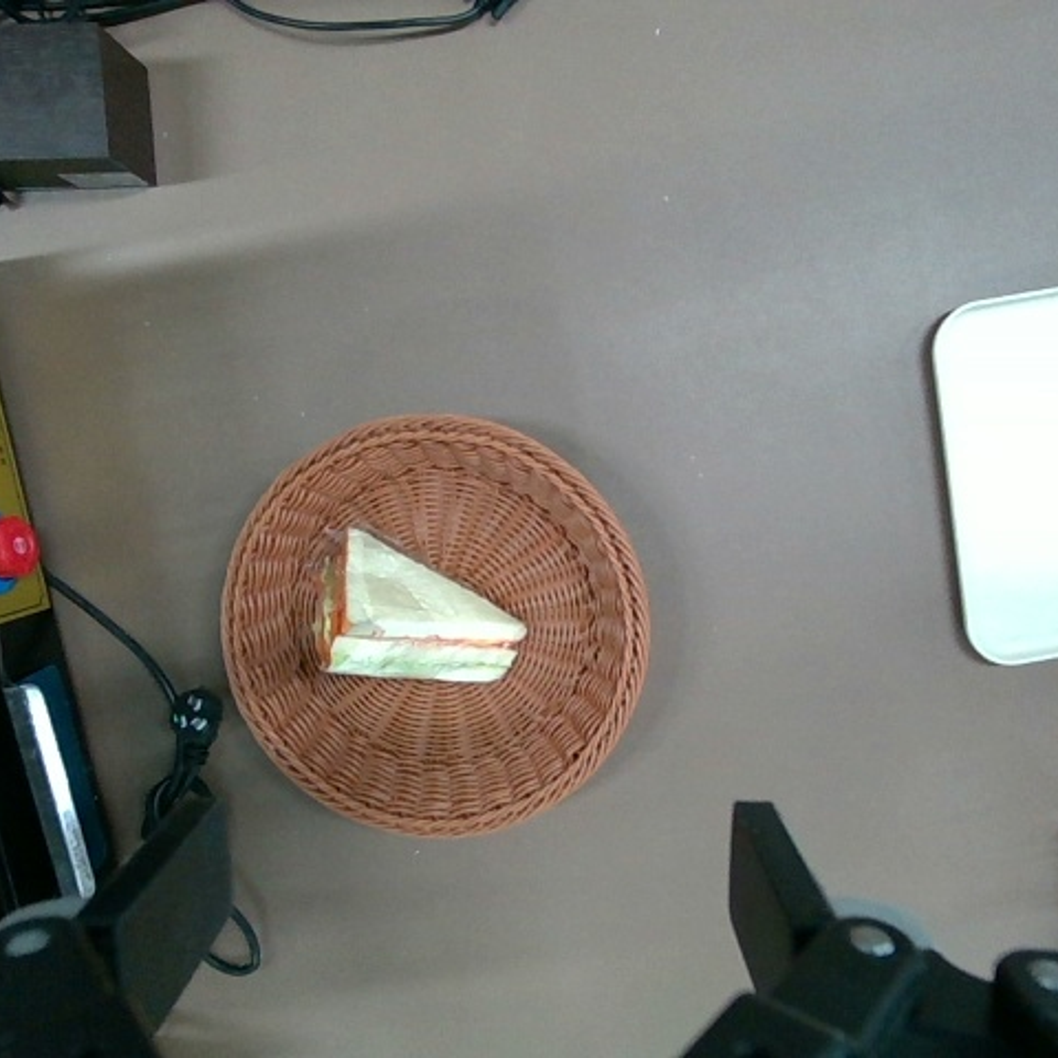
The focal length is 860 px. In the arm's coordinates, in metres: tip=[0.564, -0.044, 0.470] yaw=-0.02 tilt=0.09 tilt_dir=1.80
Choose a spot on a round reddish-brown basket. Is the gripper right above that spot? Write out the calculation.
Round reddish-brown basket: pixel (567, 554)
Spot straight below the gripper: (544, 564)
Gap right in the picture ≈ 0.016 m
Gap up in the picture ≈ 0.007 m
Picture right, in the arm's axes = (cos(yaw), sin(yaw)) = (cos(-0.02), sin(-0.02)) = (1.000, -0.020)
Picture up, in the arm's axes = (-sin(yaw), cos(yaw)) = (0.020, 1.000)
Move = gap right × picture right + gap up × picture up = 0.016 × (1.000, -0.020) + 0.007 × (0.020, 1.000) = (0.016, 0.007) m
Target = tip + move = (0.564, -0.044) + (0.016, 0.007) = (0.580, -0.037) m
Distance to move = √(0.016² + 0.007²) = 0.017 m
Lined up (within 0.02 m)? 0.017 < 0.02, so yes
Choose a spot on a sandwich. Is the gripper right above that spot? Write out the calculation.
Sandwich: pixel (408, 616)
Spot straight below the gripper: (544, 564)
Gap right in the picture ≈ -0.083 m
Gap up in the picture ≈ -0.022 m
Picture right, in the arm's axes = (cos(yaw), sin(yaw)) = (cos(-0.02), sin(-0.02)) = (1.000, -0.020)
Picture up, in the arm's axes = (-sin(yaw), cos(yaw)) = (0.020, 1.000)
Move = gap right × picture right + gap up × picture up = -0.083 × (1.000, -0.020) + (-0.022) × (0.020, 1.000) = (-0.083, -0.020) m
Target = tip + move = (0.564, -0.044) + (-0.083, -0.020) = (0.481, -0.064) m
Distance to move = √((-0.083)² + (-0.020)²) = 0.085 m
Lined up (within 0.02 m)? 0.085 ≥ 0.02, so no
